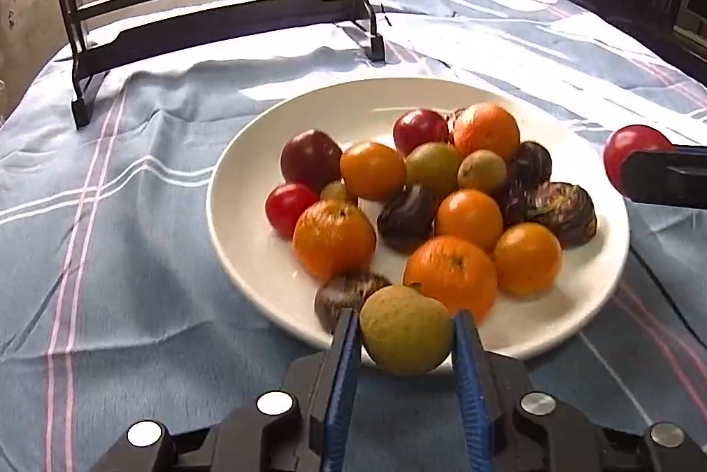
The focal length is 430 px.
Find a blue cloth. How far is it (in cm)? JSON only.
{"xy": [77, 305], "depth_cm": 19.8}
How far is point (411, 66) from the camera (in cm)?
45.2
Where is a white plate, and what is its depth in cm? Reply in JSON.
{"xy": [360, 109], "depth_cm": 33.4}
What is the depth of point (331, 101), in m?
0.327
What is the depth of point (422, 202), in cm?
23.3
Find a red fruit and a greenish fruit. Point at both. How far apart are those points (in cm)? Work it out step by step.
Red fruit: pixel (287, 201), depth: about 23.6 cm
Greenish fruit: pixel (407, 327), depth: about 10.8 cm
Offset across the image: about 7.6 cm
Depth offset = 23.6 - 10.8 = 12.8 cm
Total distance = sqrt(offset across the image^2 + depth offset^2) = sqrt(7.6^2 + 12.8^2) = 14.9 cm
